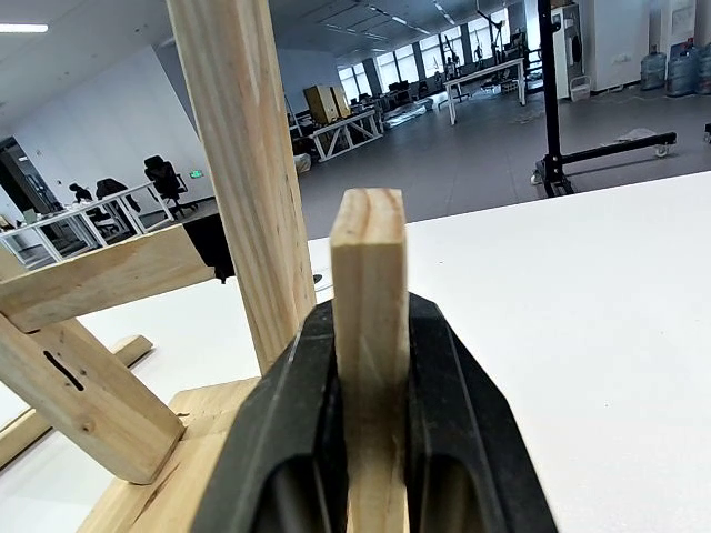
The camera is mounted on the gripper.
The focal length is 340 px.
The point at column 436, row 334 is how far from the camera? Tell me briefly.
The camera is separated from the point at column 436, row 334 by 2.7 in.
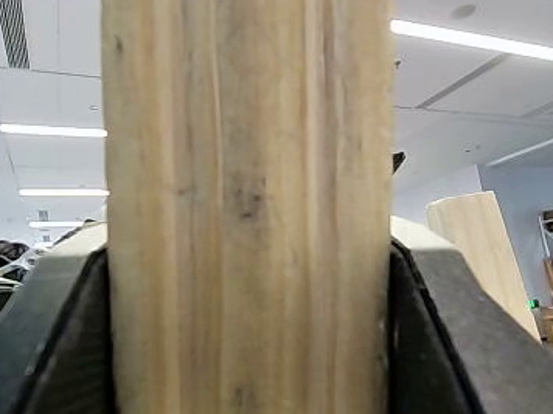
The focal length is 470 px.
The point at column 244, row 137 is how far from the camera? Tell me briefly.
The camera is separated from the point at column 244, row 137 by 2.8 in.
